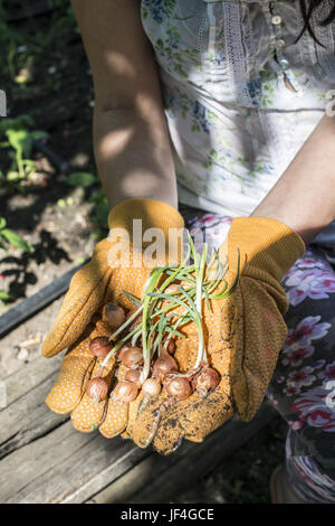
**What is the direct line distance between the orange gardening glove at column 92, row 320 and the glove cuff at column 265, row 246? Tell me briefly.**
approx 17.7 cm

